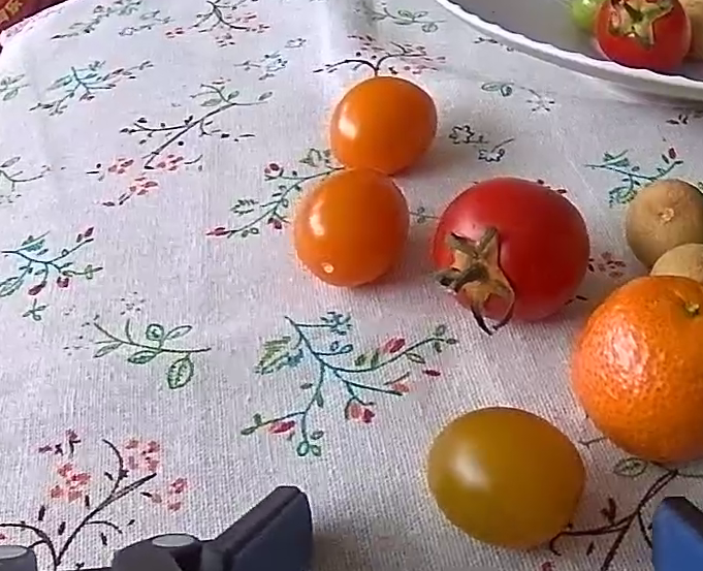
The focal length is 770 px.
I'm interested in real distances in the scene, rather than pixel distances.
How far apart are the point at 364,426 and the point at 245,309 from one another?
5.4cm

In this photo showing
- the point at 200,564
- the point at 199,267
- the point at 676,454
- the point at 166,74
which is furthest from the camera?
the point at 166,74

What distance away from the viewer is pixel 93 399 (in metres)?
0.194

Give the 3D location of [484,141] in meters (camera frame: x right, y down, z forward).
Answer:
(0.046, -0.051, 0.265)

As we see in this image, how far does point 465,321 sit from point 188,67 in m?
0.197

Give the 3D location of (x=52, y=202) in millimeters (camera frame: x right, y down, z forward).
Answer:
(-110, -30, 265)

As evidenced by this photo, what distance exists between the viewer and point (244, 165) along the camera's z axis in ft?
0.870

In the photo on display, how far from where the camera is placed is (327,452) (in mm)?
176

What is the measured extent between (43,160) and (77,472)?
0.154m

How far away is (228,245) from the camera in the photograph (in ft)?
0.771

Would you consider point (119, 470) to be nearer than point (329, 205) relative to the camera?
Yes

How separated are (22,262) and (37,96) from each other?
0.124 m

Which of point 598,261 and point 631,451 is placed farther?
point 598,261

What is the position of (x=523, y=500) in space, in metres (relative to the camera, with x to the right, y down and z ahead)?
(0.033, 0.041, 0.141)

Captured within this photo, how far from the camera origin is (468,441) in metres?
0.147

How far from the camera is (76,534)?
16.5 cm

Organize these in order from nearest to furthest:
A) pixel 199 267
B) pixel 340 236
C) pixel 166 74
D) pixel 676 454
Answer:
pixel 676 454 < pixel 340 236 < pixel 199 267 < pixel 166 74

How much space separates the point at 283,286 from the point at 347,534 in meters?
0.081

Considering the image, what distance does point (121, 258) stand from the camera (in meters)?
0.236

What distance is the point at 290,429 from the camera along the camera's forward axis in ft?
0.599

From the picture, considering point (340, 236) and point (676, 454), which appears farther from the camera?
point (340, 236)

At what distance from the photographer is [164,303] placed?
0.720 ft

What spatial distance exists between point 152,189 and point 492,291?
0.135 metres
